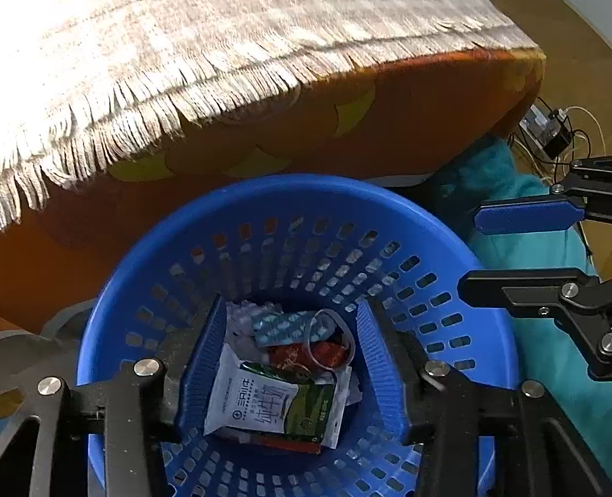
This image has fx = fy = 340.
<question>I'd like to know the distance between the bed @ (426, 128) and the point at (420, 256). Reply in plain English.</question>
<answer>Straight-line distance, the bed @ (426, 128) to the point at (420, 256): 13.0cm.</answer>
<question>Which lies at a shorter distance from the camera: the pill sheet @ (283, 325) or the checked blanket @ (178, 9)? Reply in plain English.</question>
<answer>The nearer to the camera, of the pill sheet @ (283, 325) and the checked blanket @ (178, 9), is the checked blanket.</answer>
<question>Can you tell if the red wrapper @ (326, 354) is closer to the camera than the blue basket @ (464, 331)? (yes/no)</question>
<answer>No.</answer>
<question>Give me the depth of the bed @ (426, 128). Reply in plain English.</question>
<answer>The bed @ (426, 128) lies at roughly 27.9cm from the camera.</answer>
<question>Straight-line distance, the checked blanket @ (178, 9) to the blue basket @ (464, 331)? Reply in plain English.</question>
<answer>The blue basket @ (464, 331) lies at a distance from the checked blanket @ (178, 9) of about 28.7cm.</answer>
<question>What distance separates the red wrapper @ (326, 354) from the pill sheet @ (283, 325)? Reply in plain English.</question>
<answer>A string stretched from the red wrapper @ (326, 354) to the pill sheet @ (283, 325) would measure 5.8cm.</answer>
